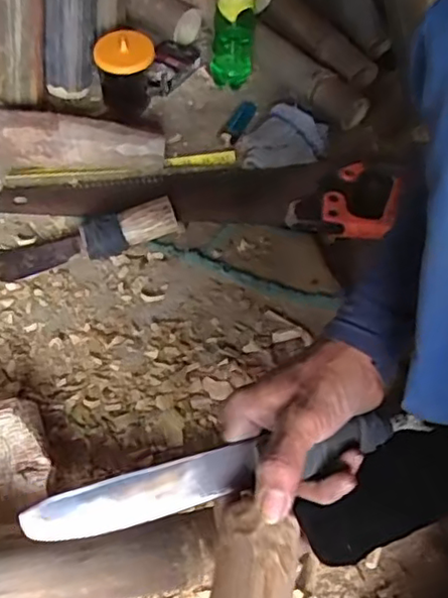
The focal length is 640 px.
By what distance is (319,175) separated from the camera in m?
0.803

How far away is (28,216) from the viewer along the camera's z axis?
759mm

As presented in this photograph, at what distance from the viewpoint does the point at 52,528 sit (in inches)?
15.48

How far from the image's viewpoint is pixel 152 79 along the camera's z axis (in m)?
0.848

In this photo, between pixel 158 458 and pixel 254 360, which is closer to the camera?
pixel 158 458

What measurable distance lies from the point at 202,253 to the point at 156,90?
270 millimetres

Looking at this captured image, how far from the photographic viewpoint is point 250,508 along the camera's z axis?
39.8cm

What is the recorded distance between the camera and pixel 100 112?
34.82 inches

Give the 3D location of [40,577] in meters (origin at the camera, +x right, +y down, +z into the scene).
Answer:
(-0.131, 0.199, 0.446)

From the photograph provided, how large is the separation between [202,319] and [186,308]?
2.3 cm

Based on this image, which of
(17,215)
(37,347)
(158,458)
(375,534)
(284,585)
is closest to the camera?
(284,585)

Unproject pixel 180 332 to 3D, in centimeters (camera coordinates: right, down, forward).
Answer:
(-4.7, 3.6, 68.1)

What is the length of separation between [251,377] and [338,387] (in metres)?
0.251

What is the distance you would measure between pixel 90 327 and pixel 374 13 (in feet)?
2.088

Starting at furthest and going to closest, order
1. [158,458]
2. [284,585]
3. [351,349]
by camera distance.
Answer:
1. [158,458]
2. [351,349]
3. [284,585]

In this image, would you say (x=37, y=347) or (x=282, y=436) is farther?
(x=37, y=347)

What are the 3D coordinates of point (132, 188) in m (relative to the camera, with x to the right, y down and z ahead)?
(-0.116, -0.140, 0.798)

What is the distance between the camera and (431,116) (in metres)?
0.296

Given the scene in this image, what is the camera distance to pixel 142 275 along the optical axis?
0.721m

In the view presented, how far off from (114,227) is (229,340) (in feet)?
0.594

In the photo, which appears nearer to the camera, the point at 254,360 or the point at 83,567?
the point at 83,567

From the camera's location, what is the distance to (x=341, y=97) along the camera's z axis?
0.852 m

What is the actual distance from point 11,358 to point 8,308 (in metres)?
0.065
